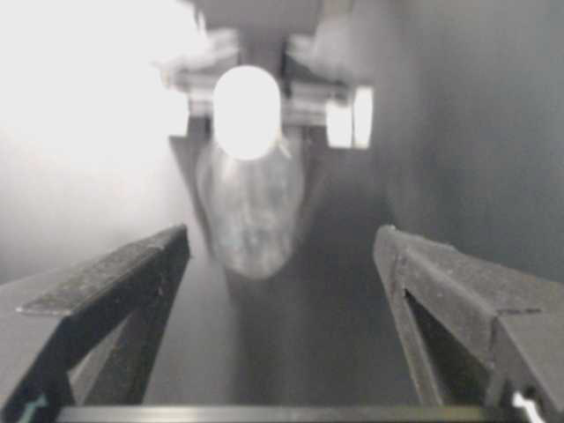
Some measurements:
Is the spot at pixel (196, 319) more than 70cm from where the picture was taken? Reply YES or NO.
NO
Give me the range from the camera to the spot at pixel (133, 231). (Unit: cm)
47.5
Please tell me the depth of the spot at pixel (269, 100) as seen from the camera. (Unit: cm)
28.7
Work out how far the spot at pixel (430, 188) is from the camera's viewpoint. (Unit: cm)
48.4
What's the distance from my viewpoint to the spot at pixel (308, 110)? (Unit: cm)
37.8
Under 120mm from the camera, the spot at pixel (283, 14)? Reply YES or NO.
NO
